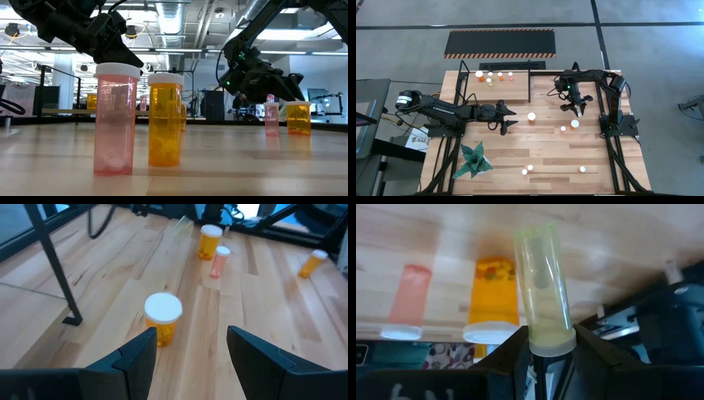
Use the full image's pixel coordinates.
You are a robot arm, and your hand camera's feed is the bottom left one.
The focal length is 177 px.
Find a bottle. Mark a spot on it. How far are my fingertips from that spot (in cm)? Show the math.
Where the fingertips would meet: pixel (192, 334), depth ≈ 11.0 cm
Bottle: pixel (162, 315), depth ≈ 20.1 cm
Ahead = object depth − fingertip depth = 20.1 − 11.0 = 9.1 cm
Right of the fingertips ≈ -2.5 cm
Down from the fingertips ≈ -0.6 cm
Total distance = √(ahead² + right² + down²) = √(9.1² + (-2.5)² + (-0.6)²) = 9.5 cm
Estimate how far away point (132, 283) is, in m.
0.33
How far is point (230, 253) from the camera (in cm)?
45.2
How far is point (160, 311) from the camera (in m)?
0.20
